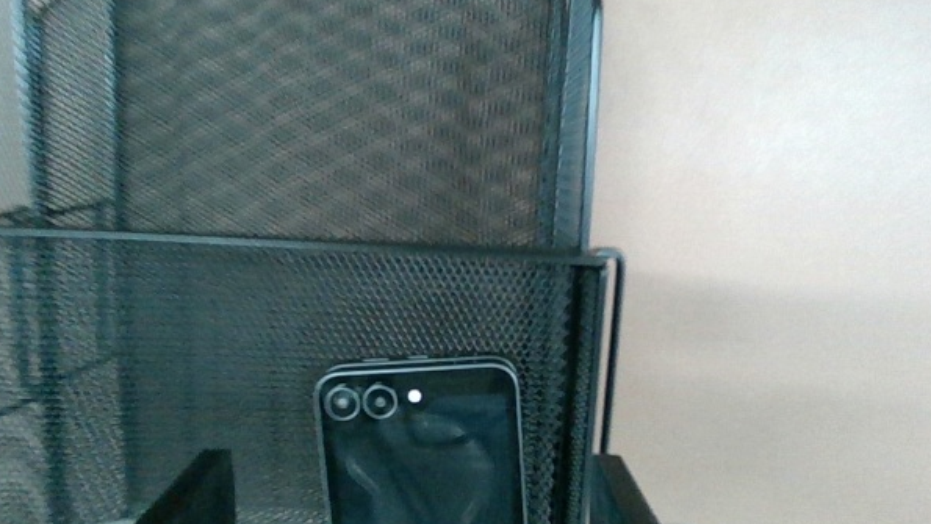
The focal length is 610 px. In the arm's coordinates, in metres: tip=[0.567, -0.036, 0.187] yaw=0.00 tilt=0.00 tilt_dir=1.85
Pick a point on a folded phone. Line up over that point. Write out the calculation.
Folded phone: at (420, 473)
Where the gripper would land: (425, 404)
Error right in the picture ≈ -0.002 m
Error up in the picture ≈ -0.025 m
Picture right, in the arm's axes = (cos(yaw), sin(yaw)) = (cos(0.00), sin(0.00)) = (1.000, 0.000)
Picture up, in the arm's axes = (-sin(yaw), cos(yaw)) = (0.000, 1.000)
Move = error right * picture right + error up * picture up = -0.002 * (1.000, 0.000) + (-0.025) * (0.000, 1.000) = (-0.002, -0.025) m
Goal = tip + move = (0.567, -0.036) + (-0.002, -0.025) = (0.565, -0.061) m
Distance to move = sqrt((-0.002)^2 + (-0.025)^2) = 0.025 m
Lined up before moving (within 0.02 m)? 0.025 >= 0.02, so no
